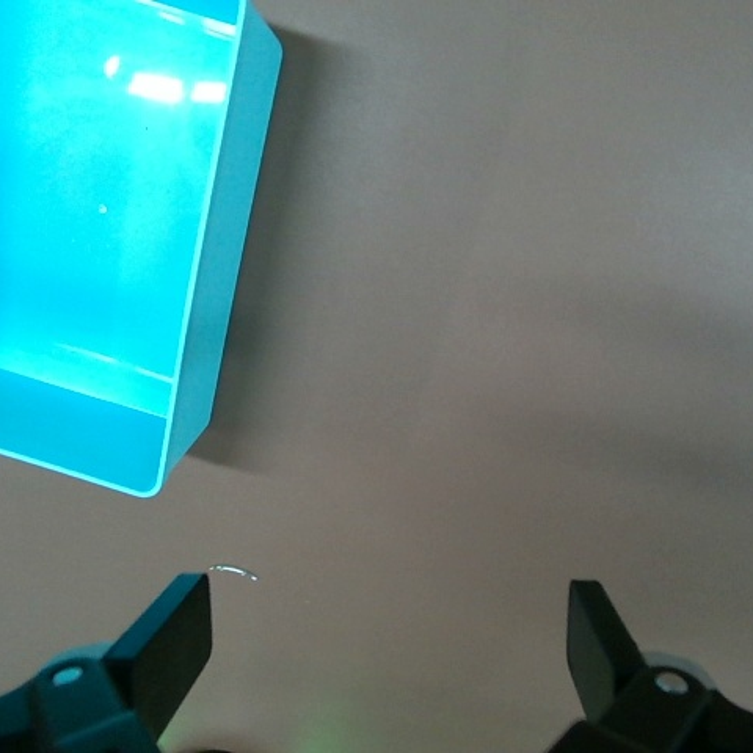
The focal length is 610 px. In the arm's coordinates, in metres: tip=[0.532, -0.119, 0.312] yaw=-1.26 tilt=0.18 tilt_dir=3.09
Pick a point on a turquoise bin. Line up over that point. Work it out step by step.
Turquoise bin: pixel (214, 267)
Spot straight below the gripper: (440, 359)
Offset right in the picture ≈ -0.148 m
Offset up in the picture ≈ 0.076 m
Picture right, in the arm's axes = (cos(yaw), sin(yaw)) = (cos(-1.26), sin(-1.26)) = (0.306, -0.952)
Picture up, in the arm's axes = (-sin(yaw), cos(yaw)) = (0.952, 0.306)
Move = offset right · picture right + offset up · picture up = -0.148 · (0.306, -0.952) + 0.076 · (0.952, 0.306) = (0.027, 0.164) m
Goal = tip + move = (0.532, -0.119) + (0.027, 0.164) = (0.559, 0.045) m
Length of the move = √(0.027² + 0.164²) = 0.166 m
Lined up before moving (within 0.02 m)? 0.166 ≥ 0.02, so no
